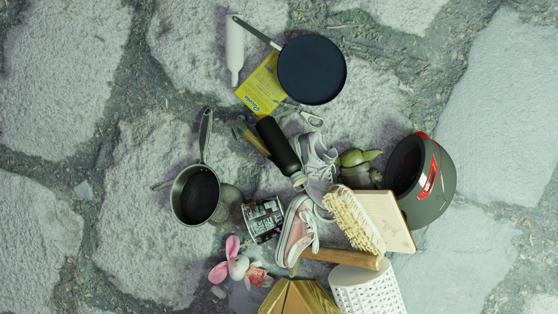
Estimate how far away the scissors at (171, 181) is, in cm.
125.2
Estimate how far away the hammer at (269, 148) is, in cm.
116.0
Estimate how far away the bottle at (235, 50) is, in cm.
113.9
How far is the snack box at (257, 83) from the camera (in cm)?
114.7
